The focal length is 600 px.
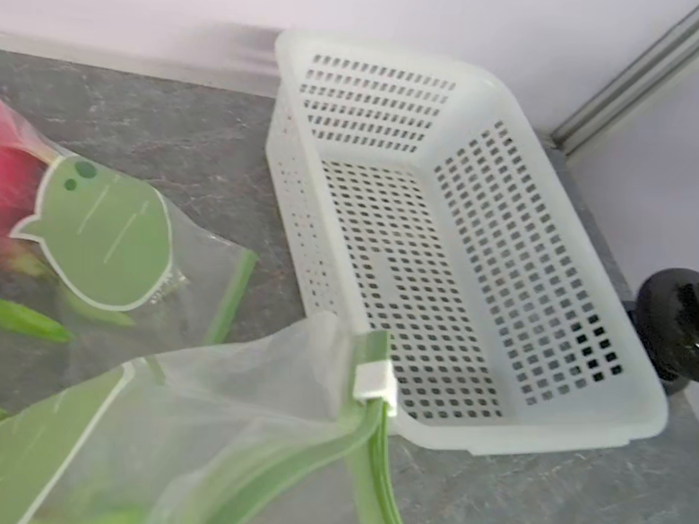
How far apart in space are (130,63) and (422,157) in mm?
324

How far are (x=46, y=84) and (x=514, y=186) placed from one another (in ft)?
1.465

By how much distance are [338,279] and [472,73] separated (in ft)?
1.046

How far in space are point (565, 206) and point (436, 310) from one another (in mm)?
135

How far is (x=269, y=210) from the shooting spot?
57.2 cm

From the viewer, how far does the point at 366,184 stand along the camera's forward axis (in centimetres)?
65.8

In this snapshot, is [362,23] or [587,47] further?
[587,47]

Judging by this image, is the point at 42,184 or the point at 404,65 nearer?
the point at 42,184

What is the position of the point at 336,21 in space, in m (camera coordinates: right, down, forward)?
(-0.021, -0.236, 0.673)

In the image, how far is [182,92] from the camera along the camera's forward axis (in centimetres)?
58.8

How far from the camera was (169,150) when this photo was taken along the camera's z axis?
1.773 feet

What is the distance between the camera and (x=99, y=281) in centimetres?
35.9

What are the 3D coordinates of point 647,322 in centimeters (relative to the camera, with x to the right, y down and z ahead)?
(25.1, 5.3, 65.6)

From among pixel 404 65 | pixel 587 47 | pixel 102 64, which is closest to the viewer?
pixel 102 64

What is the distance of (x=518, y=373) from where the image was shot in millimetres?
614

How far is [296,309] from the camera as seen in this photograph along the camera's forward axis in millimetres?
530

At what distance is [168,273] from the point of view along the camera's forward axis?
408 mm

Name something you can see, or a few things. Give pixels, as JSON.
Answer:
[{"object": "bag", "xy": [280, 519]}]
